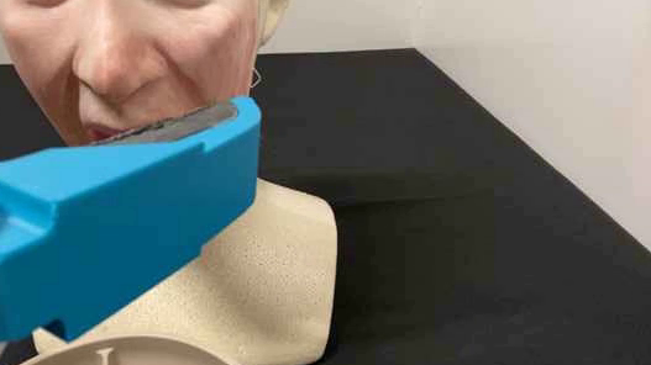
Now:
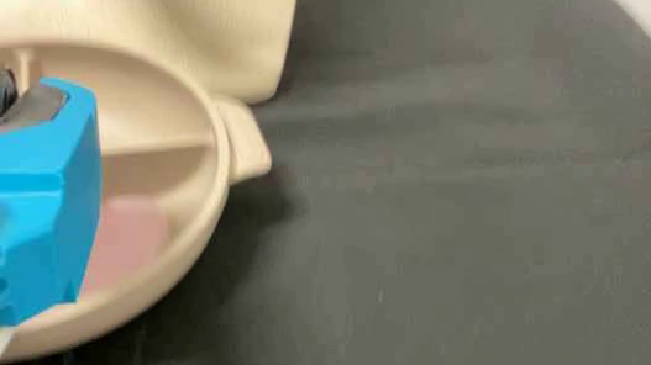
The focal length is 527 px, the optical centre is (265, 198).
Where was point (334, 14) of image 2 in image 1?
[369, 263]
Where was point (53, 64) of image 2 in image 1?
[130, 358]
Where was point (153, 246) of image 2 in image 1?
out of view
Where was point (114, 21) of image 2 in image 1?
[181, 307]
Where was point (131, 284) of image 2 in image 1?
out of view
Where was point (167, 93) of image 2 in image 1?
out of view
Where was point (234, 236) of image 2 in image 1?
out of view
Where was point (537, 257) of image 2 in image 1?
out of view
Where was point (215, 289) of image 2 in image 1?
out of view
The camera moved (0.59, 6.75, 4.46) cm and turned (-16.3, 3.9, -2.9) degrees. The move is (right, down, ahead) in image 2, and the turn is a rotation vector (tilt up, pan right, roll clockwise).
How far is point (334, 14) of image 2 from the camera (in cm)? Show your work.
Same point in image 1: (369, 263)
Lens distortion: small
With the camera's turn undone = (369, 263) rotated by (16.3, -3.9, 2.9) degrees = (333, 116)
Parallax in y = 116 - 14 = 102 px
Pixels from centre = 116 - 198 = -82 px
Depth = (focal length · move down - pixels from centre · move ahead) / parallax = (527 · 6.75 - (-82) · 4.46) / 102 = (3557.25 - (-365.72)) / 102 = 3922.97 / 102 = 38.5 cm
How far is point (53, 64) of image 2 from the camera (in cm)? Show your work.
Same point in image 1: (130, 358)
Lens distortion: small
With the camera's turn undone = (130, 358) rotated by (16.3, -3.9, 2.9) degrees = (93, 197)
Parallax in y = 197 - 64 = 133 px
Pixels from centre = 197 - 198 = -1 px
Depth = (focal length · move down - pixels from centre · move ahead) / parallax = (527 · 6.75 - (-1) · 4.46) / 133 = (3557.25 - (-4.46)) / 133 = 3561.71 / 133 = 26.8 cm
